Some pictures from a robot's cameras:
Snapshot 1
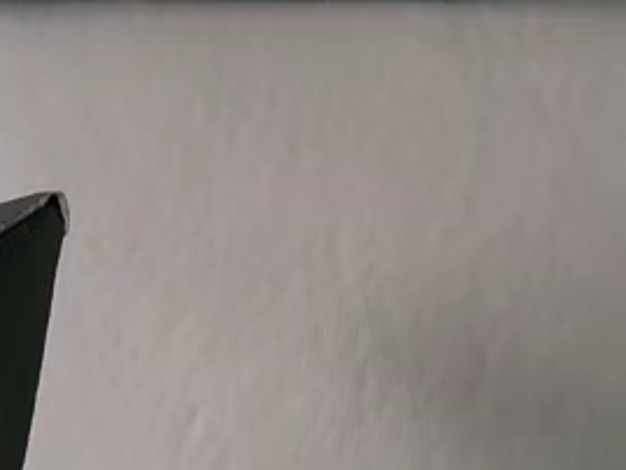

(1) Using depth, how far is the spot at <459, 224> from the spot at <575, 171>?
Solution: Around 1.8 cm.
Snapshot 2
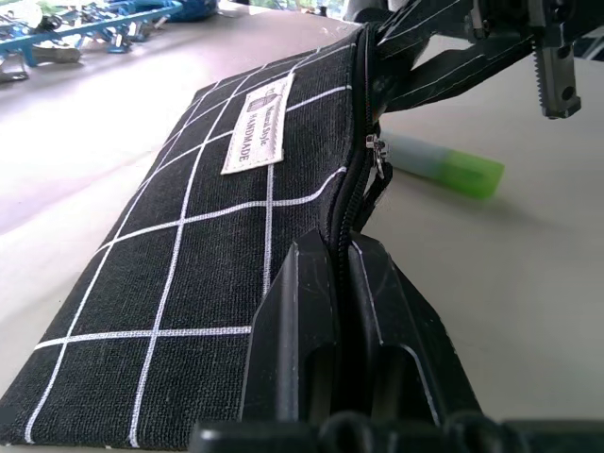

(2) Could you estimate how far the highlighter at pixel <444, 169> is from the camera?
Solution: Around 22.5 cm.
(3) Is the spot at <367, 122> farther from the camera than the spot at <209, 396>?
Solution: Yep.
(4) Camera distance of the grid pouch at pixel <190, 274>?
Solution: Around 12.2 cm.
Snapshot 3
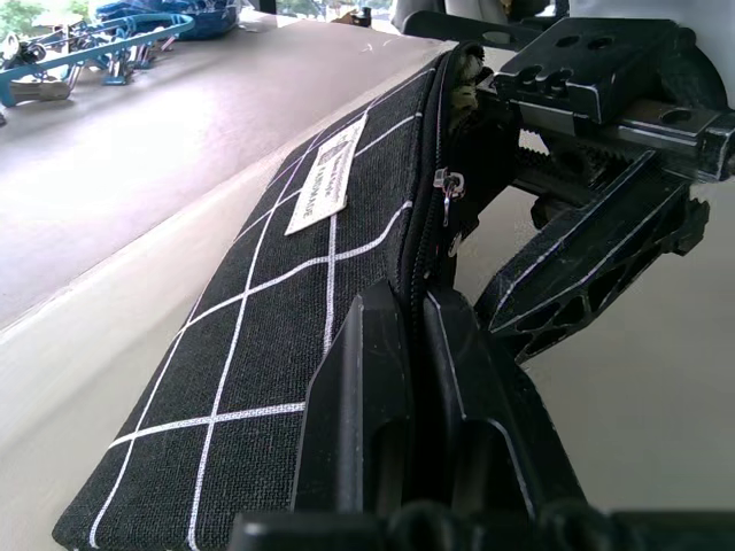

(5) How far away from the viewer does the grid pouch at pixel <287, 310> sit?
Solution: Around 12.4 cm.
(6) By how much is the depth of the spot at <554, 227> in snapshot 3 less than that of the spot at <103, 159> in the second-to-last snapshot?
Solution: 14.6 cm.
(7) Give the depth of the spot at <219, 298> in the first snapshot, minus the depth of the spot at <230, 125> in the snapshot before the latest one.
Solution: -3.4 cm.
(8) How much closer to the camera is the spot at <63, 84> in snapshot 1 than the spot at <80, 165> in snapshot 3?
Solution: 14.7 cm.
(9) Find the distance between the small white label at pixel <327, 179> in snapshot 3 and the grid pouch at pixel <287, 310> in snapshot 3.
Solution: Around 5.4 cm.
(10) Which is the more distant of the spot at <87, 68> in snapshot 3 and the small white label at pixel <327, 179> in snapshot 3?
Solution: The spot at <87, 68> in snapshot 3.
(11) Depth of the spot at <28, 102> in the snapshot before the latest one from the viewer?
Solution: Around 32.3 cm.
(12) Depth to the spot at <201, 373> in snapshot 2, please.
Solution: Around 9.8 cm.
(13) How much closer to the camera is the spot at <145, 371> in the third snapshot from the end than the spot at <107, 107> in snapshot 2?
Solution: 18.4 cm.
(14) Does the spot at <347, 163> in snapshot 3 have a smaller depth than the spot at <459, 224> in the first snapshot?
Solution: Nope.
